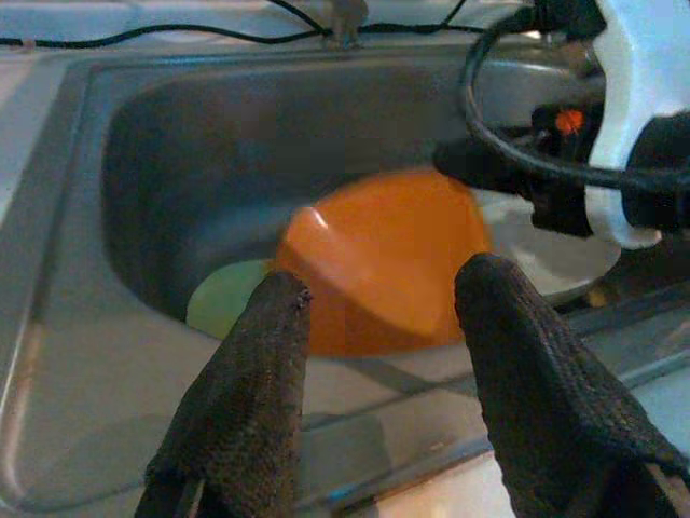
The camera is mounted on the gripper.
estimated depth of the spot at x=197, y=267 (centimetres): 39.9
sensor-to-spot at x=281, y=487 distance (centimetres): 6.8
depth at the spot at x=532, y=297 (centimetres): 8.0
camera distance difference the spot at x=252, y=68 vs the spot at x=514, y=326 (centimetres): 32.9
nearer item, the spot at x=46, y=249 vs the spot at x=412, y=449: spot at x=412, y=449
line length the spot at x=412, y=449 to the spot at x=281, y=487 (centimetres): 5.3
